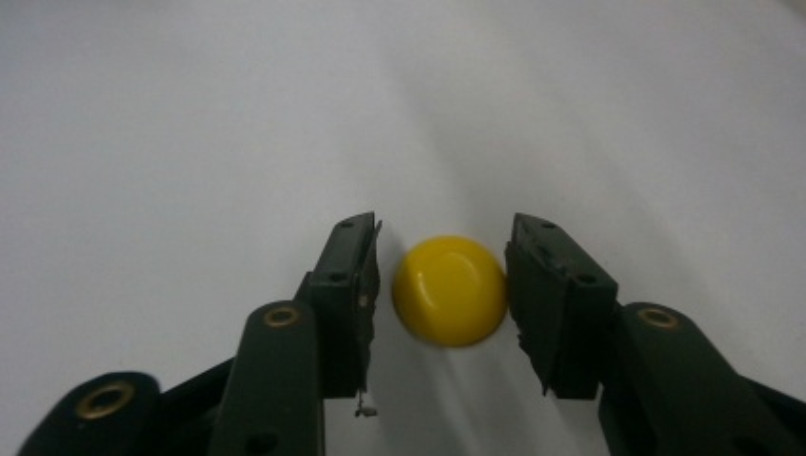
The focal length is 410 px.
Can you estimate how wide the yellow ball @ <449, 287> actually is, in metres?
0.024 metres

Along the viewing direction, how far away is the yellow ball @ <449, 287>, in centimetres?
8.9 centimetres

